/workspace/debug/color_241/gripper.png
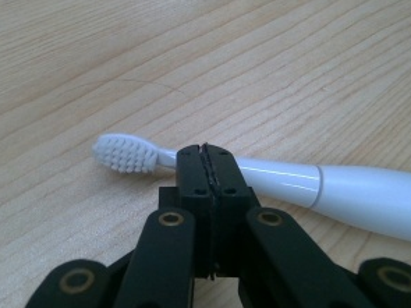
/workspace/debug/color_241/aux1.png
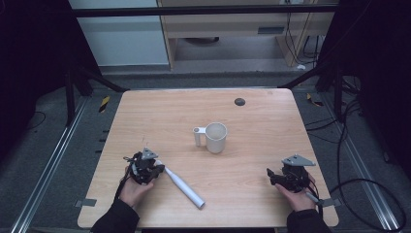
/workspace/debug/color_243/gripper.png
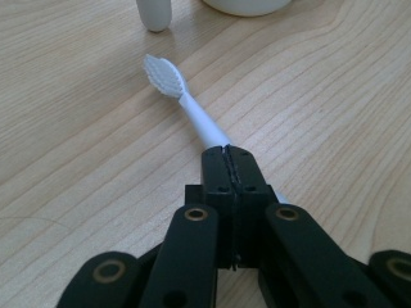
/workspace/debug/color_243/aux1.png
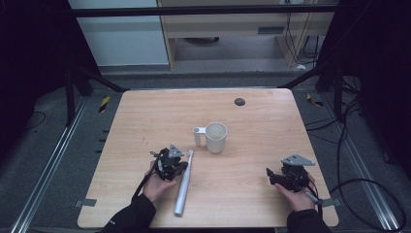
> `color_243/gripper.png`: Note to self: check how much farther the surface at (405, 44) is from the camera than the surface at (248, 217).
3.4 inches
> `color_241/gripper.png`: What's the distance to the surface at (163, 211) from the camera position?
3.0 inches
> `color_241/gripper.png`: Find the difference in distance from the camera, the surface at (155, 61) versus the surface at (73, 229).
1.3 inches
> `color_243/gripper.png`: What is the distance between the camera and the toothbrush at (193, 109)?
5.2 inches
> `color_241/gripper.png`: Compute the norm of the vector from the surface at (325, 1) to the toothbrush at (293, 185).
4.6 inches
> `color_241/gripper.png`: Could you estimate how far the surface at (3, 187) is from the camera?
4.4 inches
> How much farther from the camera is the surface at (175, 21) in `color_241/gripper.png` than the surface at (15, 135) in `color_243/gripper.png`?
0.8 inches
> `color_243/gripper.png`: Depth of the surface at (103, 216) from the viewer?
4.7 inches
